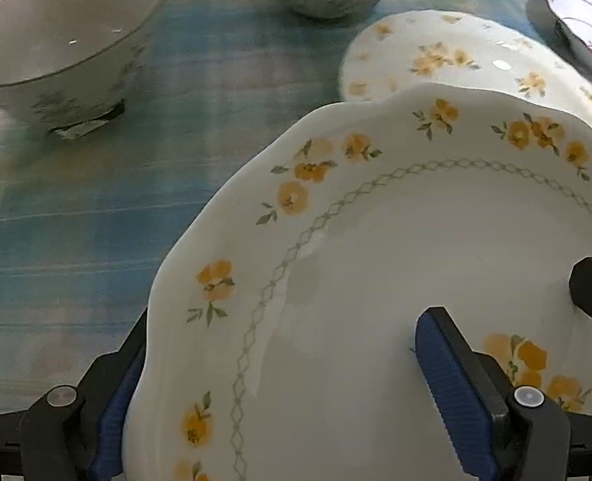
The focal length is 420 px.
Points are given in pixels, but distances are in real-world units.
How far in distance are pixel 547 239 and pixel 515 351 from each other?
1.77 inches

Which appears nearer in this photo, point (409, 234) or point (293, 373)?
point (293, 373)

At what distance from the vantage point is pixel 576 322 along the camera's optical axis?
12.6 centimetres

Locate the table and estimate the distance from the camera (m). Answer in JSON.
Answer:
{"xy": [53, 203], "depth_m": 0.198}

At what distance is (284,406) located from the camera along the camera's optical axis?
0.355 ft

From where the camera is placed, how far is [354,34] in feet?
0.930

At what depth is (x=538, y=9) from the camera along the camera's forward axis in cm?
35.3

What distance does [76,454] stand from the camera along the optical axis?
0.064 metres

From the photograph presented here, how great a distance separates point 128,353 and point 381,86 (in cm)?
18.7

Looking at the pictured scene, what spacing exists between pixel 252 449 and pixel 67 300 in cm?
12.6

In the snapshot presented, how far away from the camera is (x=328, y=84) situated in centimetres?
25.4

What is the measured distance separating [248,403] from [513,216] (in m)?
0.112

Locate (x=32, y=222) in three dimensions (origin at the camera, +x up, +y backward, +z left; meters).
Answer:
(0.006, -0.192, 0.142)

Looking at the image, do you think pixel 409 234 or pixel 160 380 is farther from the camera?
pixel 409 234

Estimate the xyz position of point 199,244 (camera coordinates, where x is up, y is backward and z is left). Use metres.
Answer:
(-0.001, -0.099, 0.023)

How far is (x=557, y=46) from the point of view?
0.319m

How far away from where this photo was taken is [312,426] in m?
0.109

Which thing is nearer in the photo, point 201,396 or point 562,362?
point 201,396
